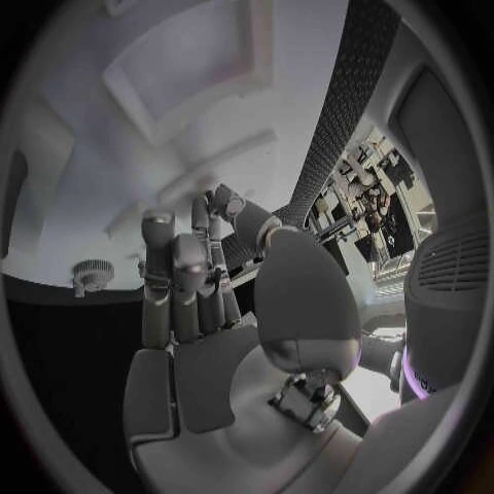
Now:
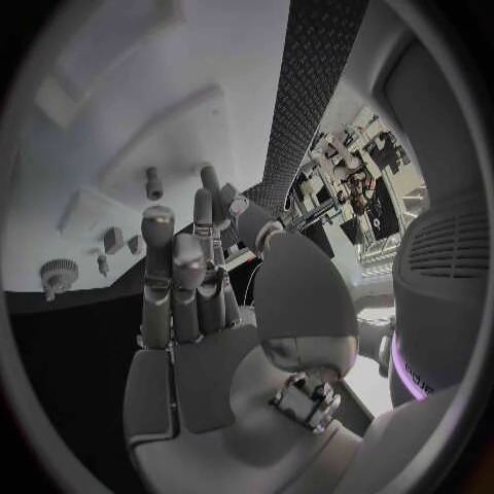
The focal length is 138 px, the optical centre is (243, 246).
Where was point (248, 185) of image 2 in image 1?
[277, 207]
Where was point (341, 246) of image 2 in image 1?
[355, 264]
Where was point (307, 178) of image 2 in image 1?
[322, 195]
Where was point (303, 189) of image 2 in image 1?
[318, 206]
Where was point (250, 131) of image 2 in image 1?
[287, 164]
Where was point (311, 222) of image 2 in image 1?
[326, 239]
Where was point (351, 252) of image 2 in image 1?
[365, 270]
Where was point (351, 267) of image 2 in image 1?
[365, 285]
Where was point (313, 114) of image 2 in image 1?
[336, 147]
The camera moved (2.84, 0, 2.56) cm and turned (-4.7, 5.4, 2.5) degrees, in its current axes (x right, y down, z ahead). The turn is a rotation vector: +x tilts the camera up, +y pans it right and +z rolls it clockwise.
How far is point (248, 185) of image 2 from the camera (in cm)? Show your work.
In image 1: (277, 207)
Lens distortion: too large to triangulate
Estimated depth ~ 22.3 cm
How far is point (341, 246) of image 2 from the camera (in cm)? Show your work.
In image 1: (355, 264)
Lens distortion: too large to triangulate
Estimated depth ~ 316.0 cm
